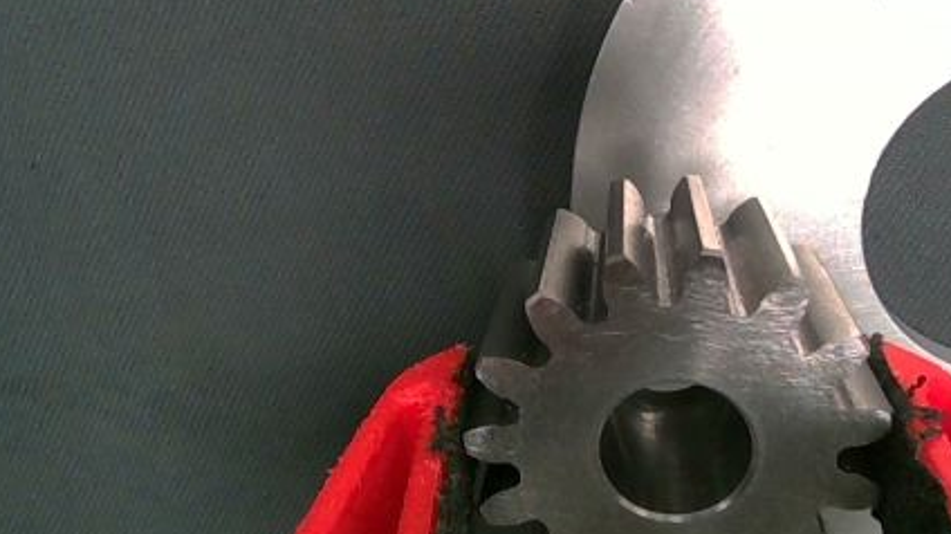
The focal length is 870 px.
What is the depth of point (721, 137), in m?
0.126
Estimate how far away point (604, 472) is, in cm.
8.3
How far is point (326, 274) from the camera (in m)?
0.145
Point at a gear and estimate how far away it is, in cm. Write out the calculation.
Position in the image: (685, 378)
Endpoints: (500, 309), (862, 508)
Apparent size = sqrt((862 - 500)^2 + (508 - 309)^2) = 413 px
Actual size: about 4.1 cm
Distance from the camera = focal length * actual size / apparent size = 870 * 4.1 / 413 = 8.6 cm
